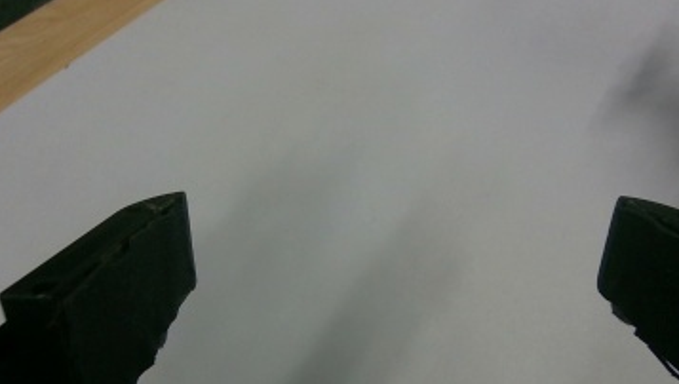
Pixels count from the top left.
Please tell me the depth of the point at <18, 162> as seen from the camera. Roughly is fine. roughly 25 cm
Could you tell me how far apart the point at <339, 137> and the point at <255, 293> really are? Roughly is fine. roughly 11 cm
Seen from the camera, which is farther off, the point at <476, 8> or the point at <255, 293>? the point at <476, 8>
